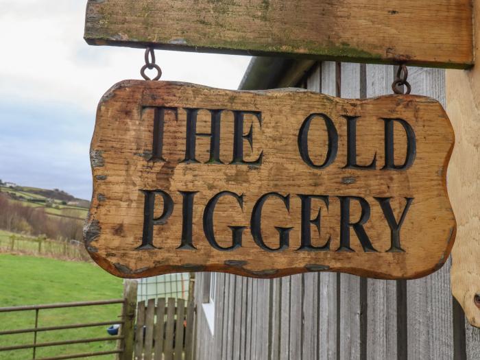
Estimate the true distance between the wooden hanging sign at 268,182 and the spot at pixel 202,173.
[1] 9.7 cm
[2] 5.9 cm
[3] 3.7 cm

1

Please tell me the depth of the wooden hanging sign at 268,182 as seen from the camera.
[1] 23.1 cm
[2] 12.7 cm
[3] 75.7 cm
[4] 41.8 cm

3

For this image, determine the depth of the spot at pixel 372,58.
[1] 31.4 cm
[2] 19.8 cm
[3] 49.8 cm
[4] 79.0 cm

4

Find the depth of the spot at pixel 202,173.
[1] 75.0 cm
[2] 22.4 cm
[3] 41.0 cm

1

